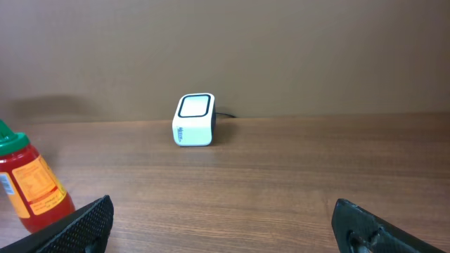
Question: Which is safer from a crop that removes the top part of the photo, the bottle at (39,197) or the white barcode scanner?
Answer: The bottle.

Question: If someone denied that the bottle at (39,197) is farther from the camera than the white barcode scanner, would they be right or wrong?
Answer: Right.

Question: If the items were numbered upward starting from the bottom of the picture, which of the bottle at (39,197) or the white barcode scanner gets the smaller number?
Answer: The bottle.

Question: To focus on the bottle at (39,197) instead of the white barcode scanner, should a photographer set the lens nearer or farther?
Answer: Nearer.

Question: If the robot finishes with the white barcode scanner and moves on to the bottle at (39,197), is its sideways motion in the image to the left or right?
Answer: Left.

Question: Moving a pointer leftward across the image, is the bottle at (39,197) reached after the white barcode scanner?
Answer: Yes.

